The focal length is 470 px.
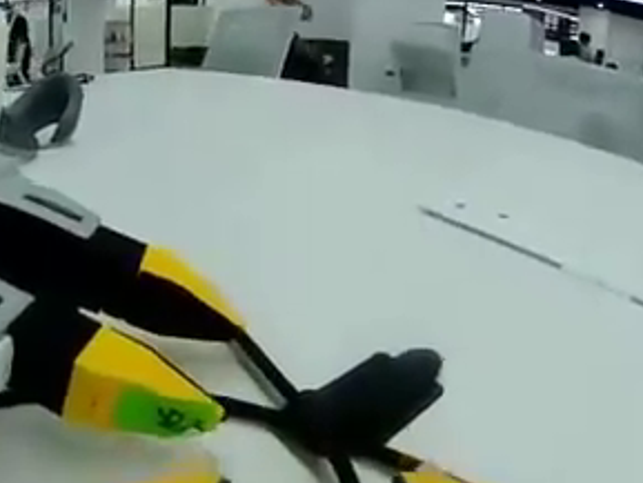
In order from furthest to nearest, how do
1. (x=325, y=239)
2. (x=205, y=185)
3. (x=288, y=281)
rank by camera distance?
(x=205, y=185) → (x=325, y=239) → (x=288, y=281)

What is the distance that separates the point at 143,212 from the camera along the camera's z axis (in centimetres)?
30.9

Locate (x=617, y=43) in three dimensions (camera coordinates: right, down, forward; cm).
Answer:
(392.4, -262.0, 487.9)

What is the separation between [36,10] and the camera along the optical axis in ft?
16.076

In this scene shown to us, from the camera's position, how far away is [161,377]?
0.120 m

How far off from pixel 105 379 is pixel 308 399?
0.070 meters

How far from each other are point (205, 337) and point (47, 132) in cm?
50.8

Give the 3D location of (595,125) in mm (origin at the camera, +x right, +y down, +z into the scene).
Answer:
(560, -237, 819)

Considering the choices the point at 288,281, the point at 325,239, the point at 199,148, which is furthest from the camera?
the point at 199,148

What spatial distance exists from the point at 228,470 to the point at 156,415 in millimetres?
30

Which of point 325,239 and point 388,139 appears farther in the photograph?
point 388,139

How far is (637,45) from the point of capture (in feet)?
15.447

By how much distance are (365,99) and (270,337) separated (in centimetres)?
81.7

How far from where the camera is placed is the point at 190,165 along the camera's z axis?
0.417m

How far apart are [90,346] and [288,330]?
0.097 m

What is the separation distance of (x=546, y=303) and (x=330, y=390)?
13.7 cm

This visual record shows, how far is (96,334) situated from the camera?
11.8cm

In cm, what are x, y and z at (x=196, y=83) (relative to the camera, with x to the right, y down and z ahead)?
(-30.0, -38.6, 106.5)

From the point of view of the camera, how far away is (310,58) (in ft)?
8.007

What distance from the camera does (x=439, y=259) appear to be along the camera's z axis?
271mm

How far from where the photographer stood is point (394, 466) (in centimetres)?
13.2

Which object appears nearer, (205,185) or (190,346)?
(190,346)

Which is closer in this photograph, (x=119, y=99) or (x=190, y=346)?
(x=190, y=346)
